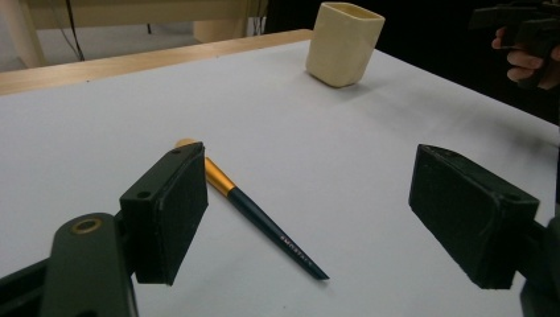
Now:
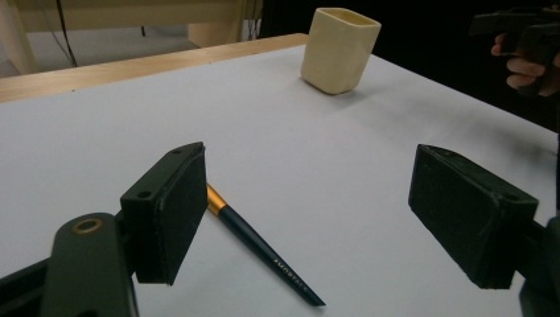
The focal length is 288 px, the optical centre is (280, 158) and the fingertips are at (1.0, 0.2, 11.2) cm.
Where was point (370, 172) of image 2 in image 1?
[373, 161]
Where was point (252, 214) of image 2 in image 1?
[260, 196]
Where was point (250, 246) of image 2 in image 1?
[258, 224]
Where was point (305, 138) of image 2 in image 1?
[310, 128]
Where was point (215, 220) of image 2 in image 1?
[224, 201]
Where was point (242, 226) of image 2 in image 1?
[250, 206]
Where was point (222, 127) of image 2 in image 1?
[229, 117]
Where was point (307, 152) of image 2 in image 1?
[311, 141]
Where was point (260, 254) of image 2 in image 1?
[268, 232]
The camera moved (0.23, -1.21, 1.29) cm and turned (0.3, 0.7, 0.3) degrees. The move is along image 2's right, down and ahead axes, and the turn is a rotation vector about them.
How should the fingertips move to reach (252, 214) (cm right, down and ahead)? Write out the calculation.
Match in image 1: (260, 196)
Lens distortion: small
Without the rotation = (260, 196) rotated by (-0.3, -0.7, -0.3) degrees = (257, 198)
Parallax in y = 198 − 214 = -16 px
Pixels from centre = 198 − 158 = 40 px
Depth = (focal length × move down − pixels from centre × move ahead) / parallax = (288 × (-1.21) − 40 × 1.29) / (-16) = (-348.48 − 51.6) / (-16) = -400.08 / (-16) = 25.0 cm
Right of the camera = (x − centre x) × depth / focal length = (252 − 280) × 25.0 / 288 = -2.4 cm
Down from the camera = (y − centre y) × depth / focal length = (214 − 158) × 25.0 / 288 = 4.9 cm
Offset = (right, down, depth) − fingertips = (-2.4, 4.9, 25.0) − (1.0, 0.2, 11.2) = (-3.4, 4.7, 13.8) cm
Is that point where the fingertips would close? no
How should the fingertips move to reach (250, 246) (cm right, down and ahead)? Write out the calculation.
Match in image 1: (258, 224)
Lens distortion: small
Without the rotation = (258, 224) rotated by (-0.3, -0.7, -0.3) degrees = (255, 226)
Parallax in y = 226 − 246 = -20 px
Pixels from centre = 226 − 158 = 68 px
Depth = (focal length × move down − pixels from centre × move ahead) / parallax = (288 × (-1.21) − 68 × 1.29) / (-20) = (-348.48 − 87.72) / (-20) = -436.2 / (-20) = 21.8 cm
Right of the camera = (x − centre x) × depth / focal length = (250 − 280) × 21.8 / 288 = -2.3 cm
Down from the camera = (y − centre y) × depth / focal length = (246 − 158) × 21.8 / 288 = 6.7 cm
Offset = (right, down, depth) − fingertips = (-2.3, 6.7, 21.8) − (1.0, 0.2, 11.2) = (-3.3, 6.5, 10.6) cm
Is that point where the fingertips would close? no
